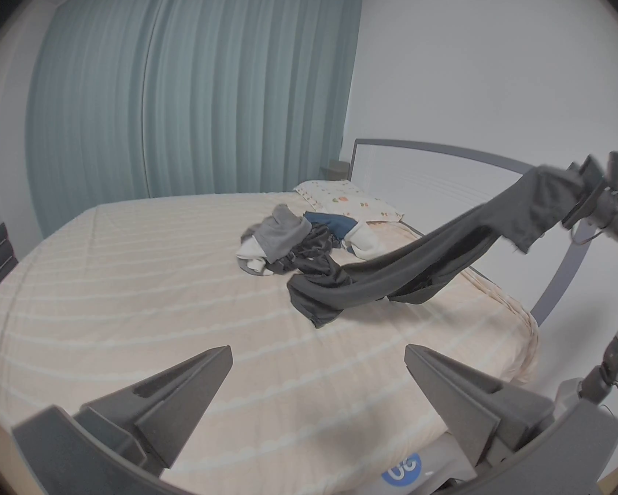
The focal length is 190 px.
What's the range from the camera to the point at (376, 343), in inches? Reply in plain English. It's about 13.2in away.
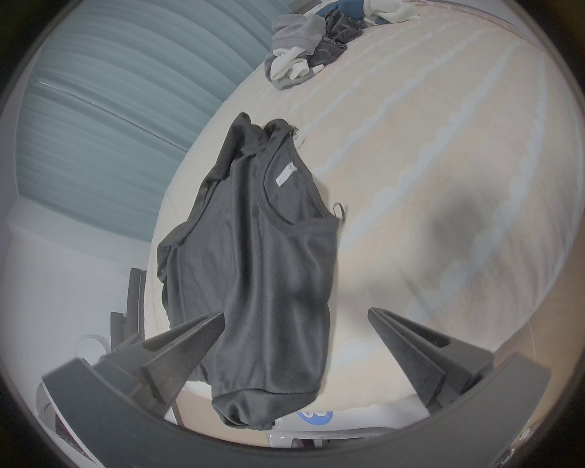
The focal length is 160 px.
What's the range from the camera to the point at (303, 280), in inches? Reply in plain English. It's about 5.2in away.
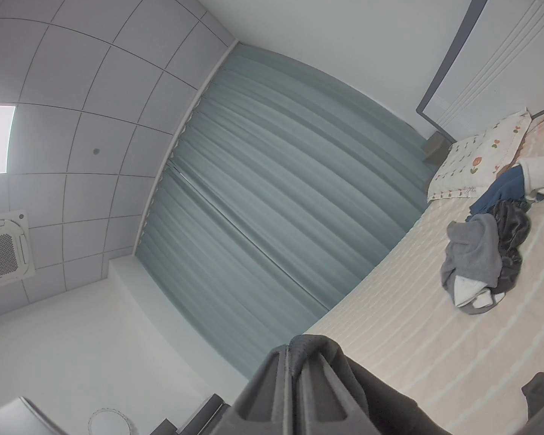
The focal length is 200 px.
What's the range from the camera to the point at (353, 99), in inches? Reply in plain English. It's about 59.3in away.
